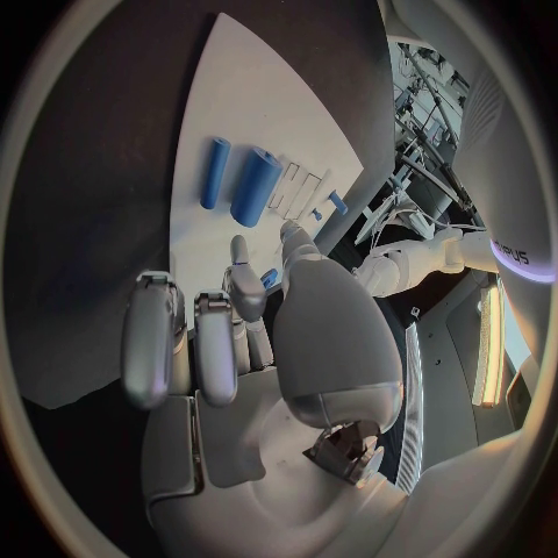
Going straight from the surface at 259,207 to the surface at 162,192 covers 4 inches.
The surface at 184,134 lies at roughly 3 inches from the camera.
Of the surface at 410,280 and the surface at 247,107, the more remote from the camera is the surface at 410,280.
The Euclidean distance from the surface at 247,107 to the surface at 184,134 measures 2 inches.
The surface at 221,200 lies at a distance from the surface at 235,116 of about 3 inches.
